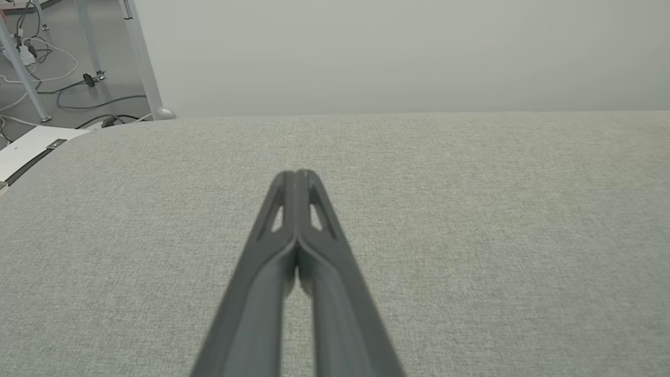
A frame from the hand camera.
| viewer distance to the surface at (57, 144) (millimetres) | 760 |
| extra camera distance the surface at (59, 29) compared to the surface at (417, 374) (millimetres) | 1745 |
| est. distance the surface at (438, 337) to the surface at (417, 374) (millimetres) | 27 |
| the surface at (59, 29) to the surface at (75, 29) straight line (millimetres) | 149 |
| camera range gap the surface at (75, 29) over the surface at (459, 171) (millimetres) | 1571 |
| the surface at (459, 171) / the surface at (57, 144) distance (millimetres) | 835 |
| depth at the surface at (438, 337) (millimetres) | 245 |
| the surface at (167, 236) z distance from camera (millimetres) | 300 |
